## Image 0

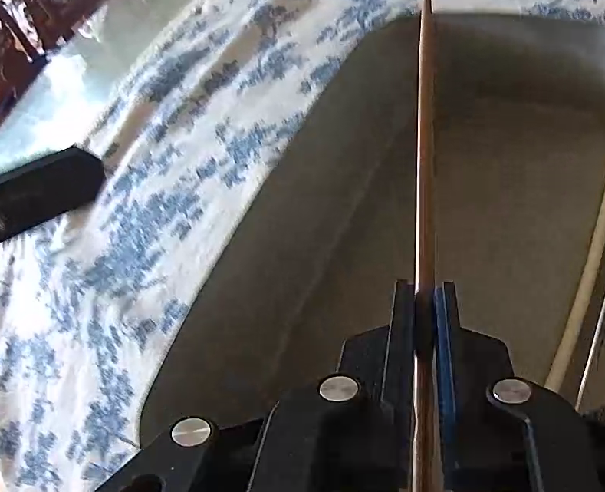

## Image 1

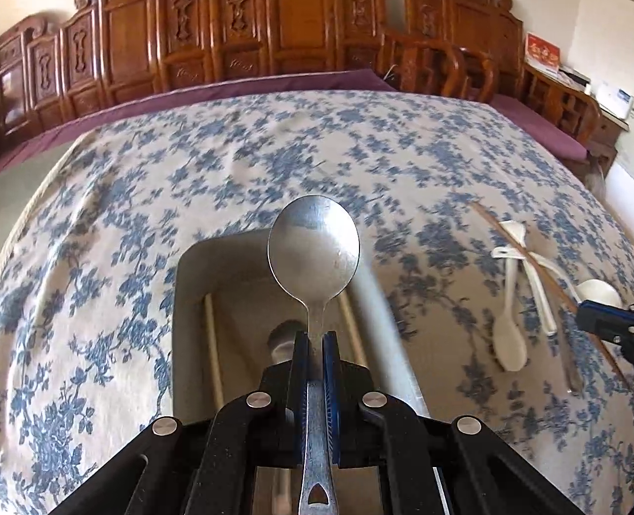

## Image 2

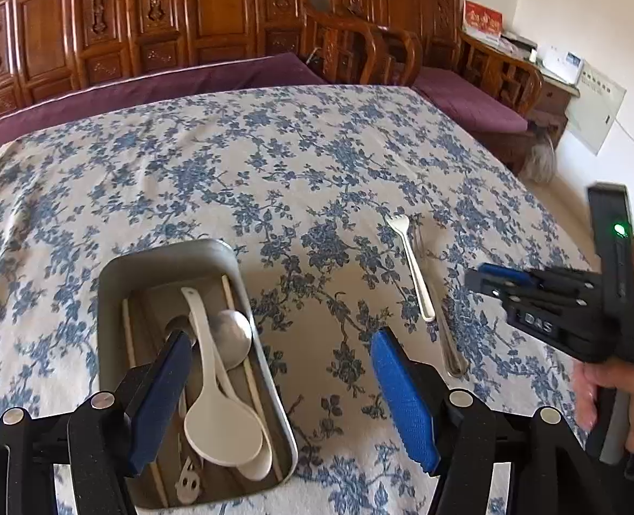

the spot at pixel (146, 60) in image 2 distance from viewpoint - 37.4 inches.
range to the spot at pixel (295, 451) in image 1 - 2.6 inches.
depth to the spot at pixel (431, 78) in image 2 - 44.8 inches.
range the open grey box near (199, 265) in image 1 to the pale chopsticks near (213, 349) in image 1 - 2.4 inches.
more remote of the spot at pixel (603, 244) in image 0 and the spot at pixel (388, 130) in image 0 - The spot at pixel (388, 130) in image 0.
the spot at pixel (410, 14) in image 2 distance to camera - 46.0 inches.
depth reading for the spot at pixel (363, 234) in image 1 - 11.0 inches.
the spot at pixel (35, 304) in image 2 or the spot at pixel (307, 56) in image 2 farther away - The spot at pixel (307, 56) in image 2.
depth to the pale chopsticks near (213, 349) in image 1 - 7.8 inches.
